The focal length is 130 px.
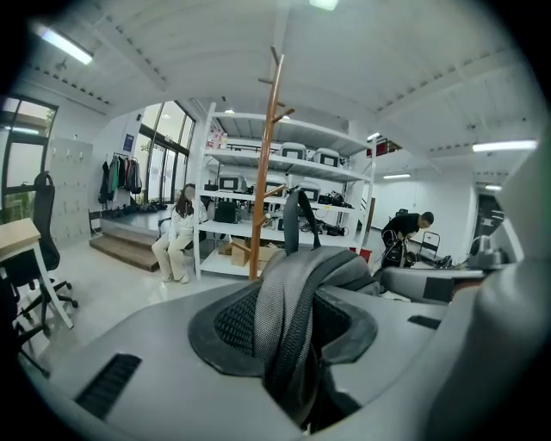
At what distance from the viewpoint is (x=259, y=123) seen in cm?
124.1

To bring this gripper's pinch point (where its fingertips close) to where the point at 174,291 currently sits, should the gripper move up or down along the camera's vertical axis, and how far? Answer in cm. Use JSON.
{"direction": "down", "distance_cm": 70.1}

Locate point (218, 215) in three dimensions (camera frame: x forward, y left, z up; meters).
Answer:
(1.468, 0.719, 0.039)

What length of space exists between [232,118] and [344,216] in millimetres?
2003

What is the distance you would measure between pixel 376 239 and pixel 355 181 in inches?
132.82

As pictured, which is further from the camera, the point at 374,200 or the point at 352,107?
the point at 374,200

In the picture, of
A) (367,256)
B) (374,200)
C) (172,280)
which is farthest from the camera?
(374,200)

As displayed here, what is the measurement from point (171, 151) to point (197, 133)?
1777 millimetres

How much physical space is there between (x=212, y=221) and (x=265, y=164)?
4.247 feet

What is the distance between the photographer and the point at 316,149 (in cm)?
174.1

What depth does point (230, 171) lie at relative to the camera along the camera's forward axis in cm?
137.4

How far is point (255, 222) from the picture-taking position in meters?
0.445

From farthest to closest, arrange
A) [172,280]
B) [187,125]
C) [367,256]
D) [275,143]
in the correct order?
[187,125]
[275,143]
[367,256]
[172,280]

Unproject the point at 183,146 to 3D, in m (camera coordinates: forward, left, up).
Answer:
(4.911, 4.502, 3.437)

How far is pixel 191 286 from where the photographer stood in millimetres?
1178

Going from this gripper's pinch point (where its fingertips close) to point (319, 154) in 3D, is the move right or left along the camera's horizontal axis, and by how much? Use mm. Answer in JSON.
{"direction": "right", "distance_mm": 453}

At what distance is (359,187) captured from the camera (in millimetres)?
1761

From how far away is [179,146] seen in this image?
4505 millimetres

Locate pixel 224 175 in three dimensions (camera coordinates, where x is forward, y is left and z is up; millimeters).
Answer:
(1370, 615, 496)

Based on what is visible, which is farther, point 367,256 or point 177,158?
point 177,158

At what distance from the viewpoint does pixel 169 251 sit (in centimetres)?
102.8

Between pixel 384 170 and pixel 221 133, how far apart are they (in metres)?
5.556

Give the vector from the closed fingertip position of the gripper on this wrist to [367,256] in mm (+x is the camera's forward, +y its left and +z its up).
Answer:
(1403, -1178, -447)

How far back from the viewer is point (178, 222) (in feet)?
4.352

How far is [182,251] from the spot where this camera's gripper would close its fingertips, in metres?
1.484

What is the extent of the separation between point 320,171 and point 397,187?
4.761 meters
